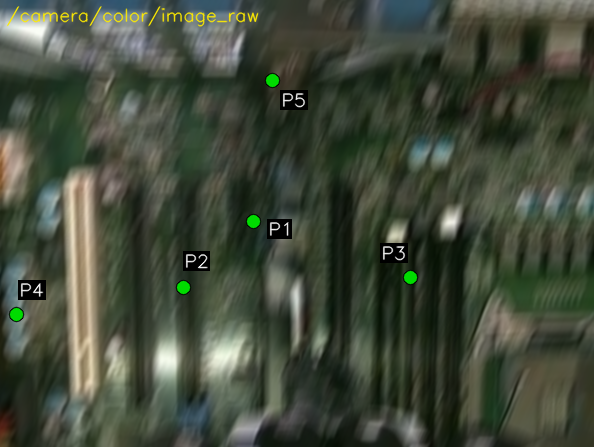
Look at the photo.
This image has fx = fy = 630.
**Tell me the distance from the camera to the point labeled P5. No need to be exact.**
Approx. 20 cm.

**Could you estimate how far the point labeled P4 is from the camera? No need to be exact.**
Approx. 24 cm.

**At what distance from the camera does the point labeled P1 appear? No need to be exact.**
Approx. 25 cm.

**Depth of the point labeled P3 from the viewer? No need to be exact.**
Approx. 26 cm.

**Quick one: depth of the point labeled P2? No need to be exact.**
Approx. 26 cm.

